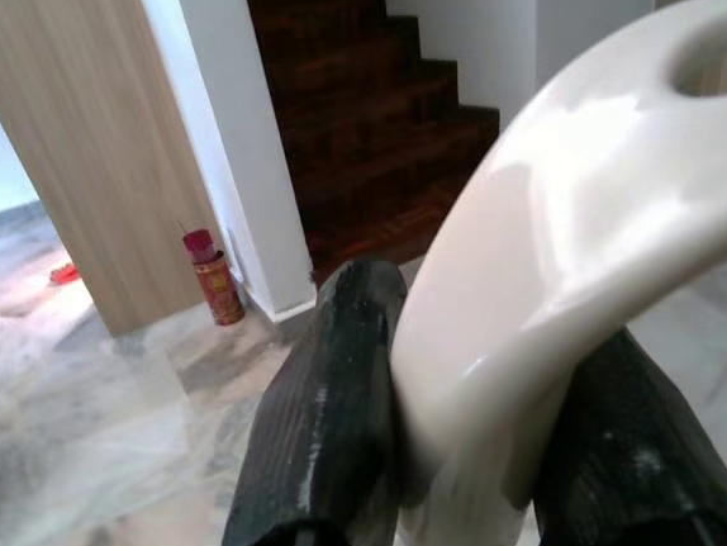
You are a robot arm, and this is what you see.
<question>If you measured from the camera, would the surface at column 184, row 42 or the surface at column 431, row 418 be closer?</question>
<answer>surface at column 431, row 418</answer>
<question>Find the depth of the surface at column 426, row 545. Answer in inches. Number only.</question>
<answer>3.0</answer>
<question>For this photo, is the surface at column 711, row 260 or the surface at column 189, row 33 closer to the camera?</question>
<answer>surface at column 711, row 260</answer>
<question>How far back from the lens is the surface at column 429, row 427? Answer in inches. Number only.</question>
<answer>2.4</answer>
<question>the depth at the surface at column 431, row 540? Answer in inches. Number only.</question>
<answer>3.0</answer>
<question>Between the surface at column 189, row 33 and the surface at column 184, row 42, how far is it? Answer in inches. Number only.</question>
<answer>2.3</answer>
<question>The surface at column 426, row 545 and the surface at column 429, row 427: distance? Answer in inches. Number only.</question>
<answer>1.1</answer>
